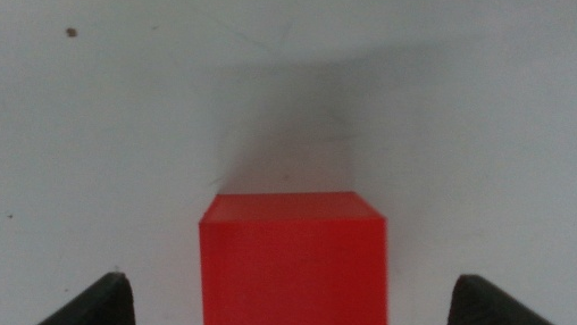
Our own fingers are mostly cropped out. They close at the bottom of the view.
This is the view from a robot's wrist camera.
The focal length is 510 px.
How far is the red cube from where the fingertips are? [inches] Reply in plain English.
=> The red cube sits 0.4 inches from the gripper's fingertips.
